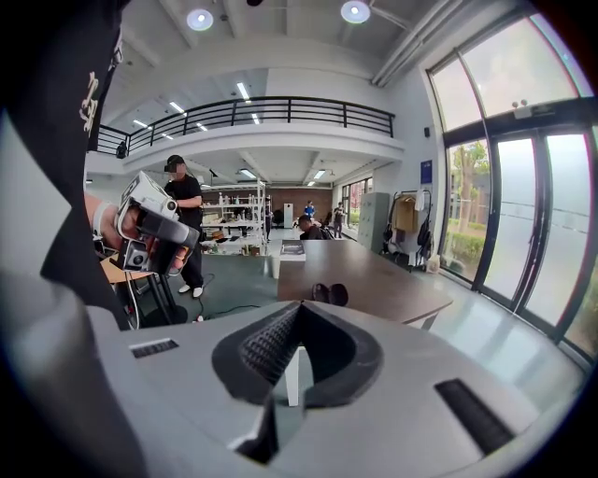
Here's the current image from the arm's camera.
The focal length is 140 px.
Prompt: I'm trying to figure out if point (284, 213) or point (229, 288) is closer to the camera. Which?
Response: point (229, 288)

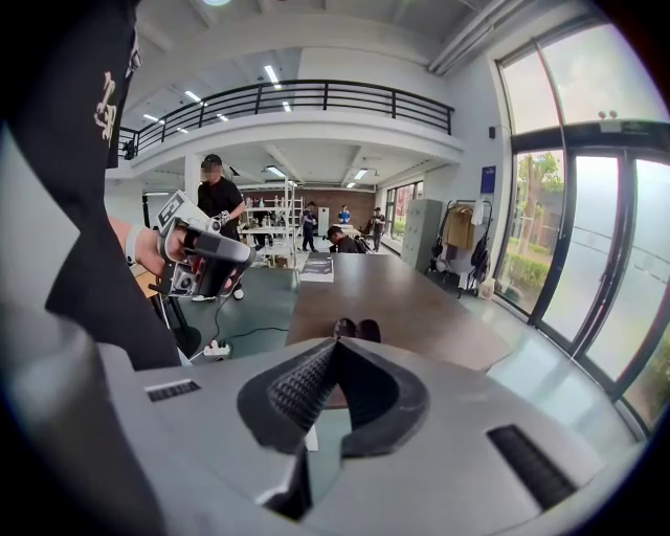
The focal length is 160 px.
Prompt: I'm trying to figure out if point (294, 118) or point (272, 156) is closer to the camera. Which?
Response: point (294, 118)

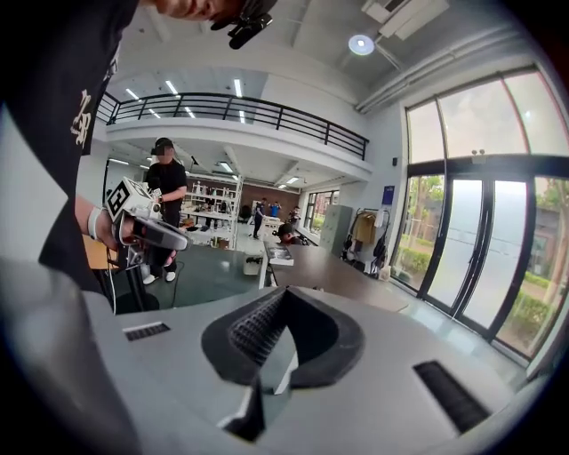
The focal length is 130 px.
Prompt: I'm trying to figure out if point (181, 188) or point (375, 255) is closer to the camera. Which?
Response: point (181, 188)

